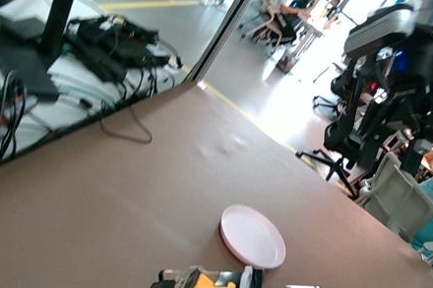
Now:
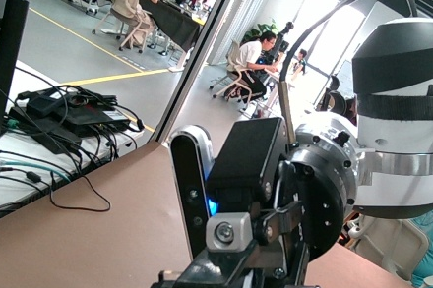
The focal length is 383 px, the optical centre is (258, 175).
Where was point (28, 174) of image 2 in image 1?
[81, 100]
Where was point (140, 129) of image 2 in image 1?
[178, 66]
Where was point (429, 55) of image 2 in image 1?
moved
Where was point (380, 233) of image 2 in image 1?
[390, 195]
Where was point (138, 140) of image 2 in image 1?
[175, 77]
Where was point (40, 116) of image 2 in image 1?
[90, 44]
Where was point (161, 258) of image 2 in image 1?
[194, 191]
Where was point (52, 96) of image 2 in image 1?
[102, 26]
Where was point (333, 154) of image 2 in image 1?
moved
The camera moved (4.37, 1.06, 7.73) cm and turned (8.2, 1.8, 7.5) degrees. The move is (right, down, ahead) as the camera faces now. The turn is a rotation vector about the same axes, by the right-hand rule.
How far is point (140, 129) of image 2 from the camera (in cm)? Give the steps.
In image 1: (178, 66)
Lens distortion: small
Corrected for the turn = (178, 66) rotated by (-8.2, -1.8, -7.5) degrees = (158, 134)
Shift in x = 158 - 140 = 18 px
Pixels from centre = 158 - 258 = -100 px
Depth = (focal length * move right - pixels from centre * move ahead) / shift = (383 * 4.37 - (-100) * 7.73) / 18 = (1673.71 - (-773)) / 18 = 2446.71 / 18 = 135.9 cm
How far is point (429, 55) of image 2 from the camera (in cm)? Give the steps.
In image 1: it moved, so can't triangulate
Depth: about 29.7 cm
